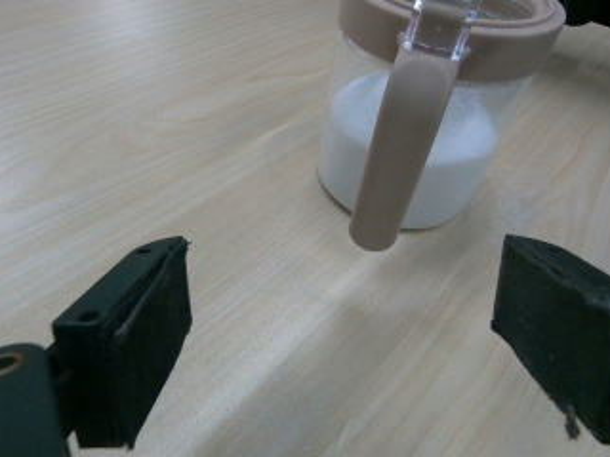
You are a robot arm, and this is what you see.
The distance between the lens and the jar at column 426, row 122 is 0.118 m.
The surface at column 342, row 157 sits 0.184 m from the camera.
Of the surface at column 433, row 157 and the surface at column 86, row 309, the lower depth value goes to the surface at column 86, row 309.
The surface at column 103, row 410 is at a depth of 0.067 m.
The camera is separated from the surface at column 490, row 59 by 0.128 m.
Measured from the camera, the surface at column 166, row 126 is 0.230 m away.
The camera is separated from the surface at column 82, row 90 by 0.247 m.
